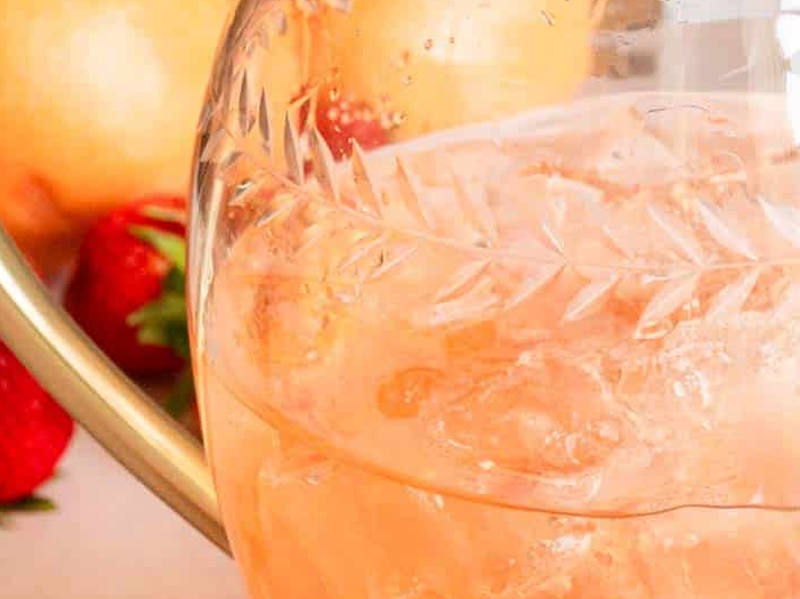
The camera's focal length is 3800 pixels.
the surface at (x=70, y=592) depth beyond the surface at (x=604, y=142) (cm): 11.8
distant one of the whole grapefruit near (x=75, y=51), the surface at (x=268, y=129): whole grapefruit near (x=75, y=51)
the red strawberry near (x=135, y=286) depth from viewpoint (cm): 80.9
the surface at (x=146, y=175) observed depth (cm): 84.1
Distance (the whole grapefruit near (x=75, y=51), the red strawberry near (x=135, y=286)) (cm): 5.5
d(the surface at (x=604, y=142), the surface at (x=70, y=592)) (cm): 18.0
